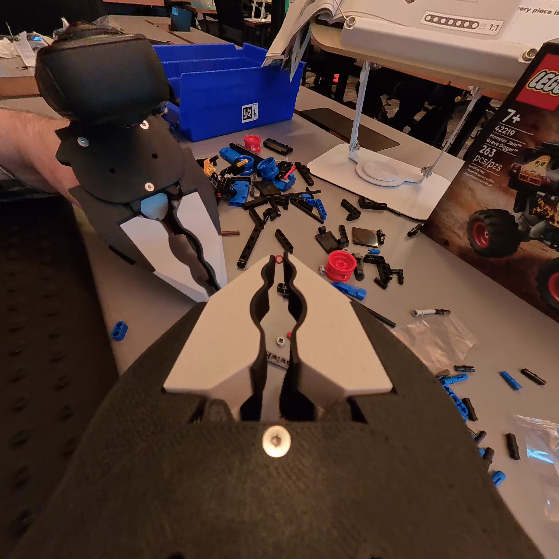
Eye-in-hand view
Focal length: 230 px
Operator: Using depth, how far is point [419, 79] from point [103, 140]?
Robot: 197.8 centimetres
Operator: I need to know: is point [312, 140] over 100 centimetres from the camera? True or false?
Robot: false
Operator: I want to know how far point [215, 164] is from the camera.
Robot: 39.9 centimetres
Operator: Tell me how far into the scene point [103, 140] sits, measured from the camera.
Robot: 15.6 centimetres
